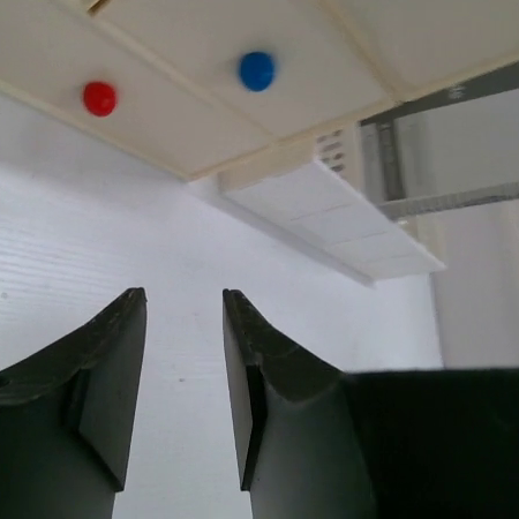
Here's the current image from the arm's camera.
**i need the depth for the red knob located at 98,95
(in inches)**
10

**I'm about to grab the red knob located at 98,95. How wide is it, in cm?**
2

